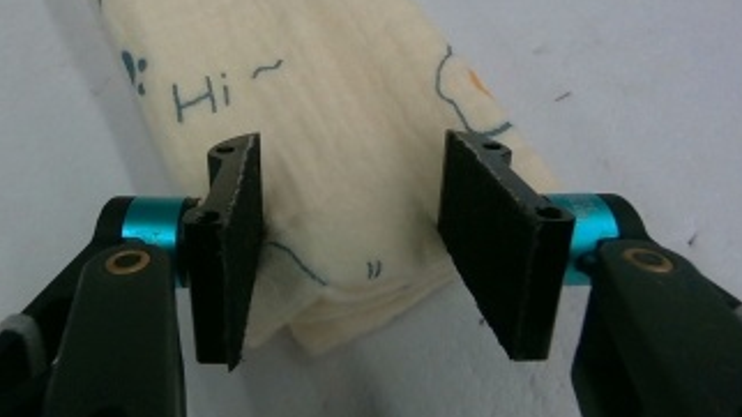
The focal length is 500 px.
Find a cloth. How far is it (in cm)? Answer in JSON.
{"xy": [275, 38], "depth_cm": 11.9}
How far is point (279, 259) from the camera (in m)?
0.09
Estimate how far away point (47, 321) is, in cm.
6.5
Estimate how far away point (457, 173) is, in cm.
8.7
